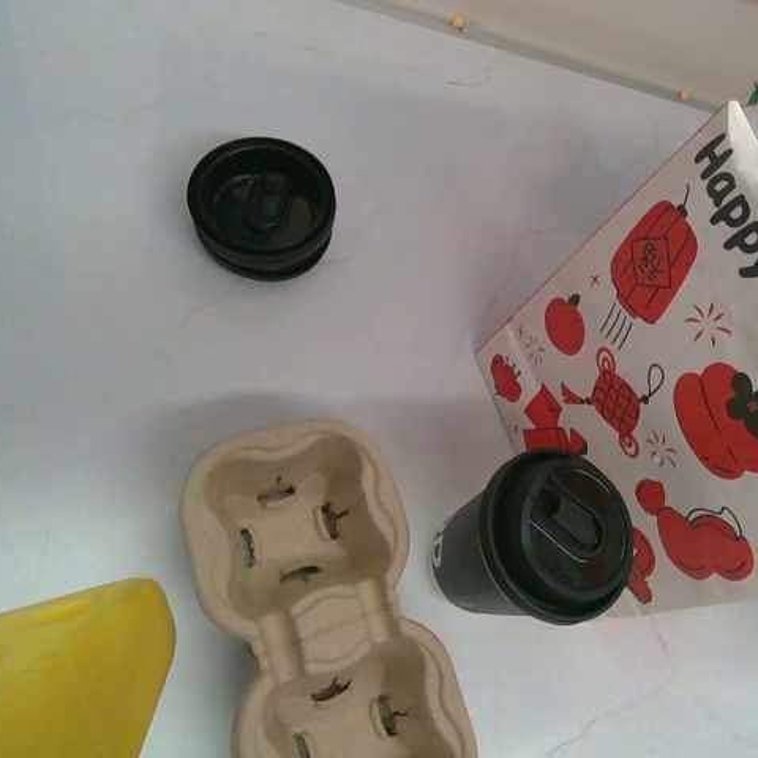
Question: From the jaws, how far left or right is the loose black lid at [261, 207]?
Answer: Left: 0.141 m.

Question: Right or left: which way to slide the gripper toward the red-and-white paper bag at [722, 363]?
Answer: Right.

Question: Measure the sideways offset of the loose pulp cup carrier at [303, 592] from the jaws.
Answer: Left: 0.086 m.

Question: Please find the distance between the takeout coffee at [548, 539] and the gripper's fingertips.
Answer: 0.212 m.

Question: From the fingertips, how far forward (along the gripper axis) is the red-and-white paper bag at [722, 363]?
Answer: 0.194 m.

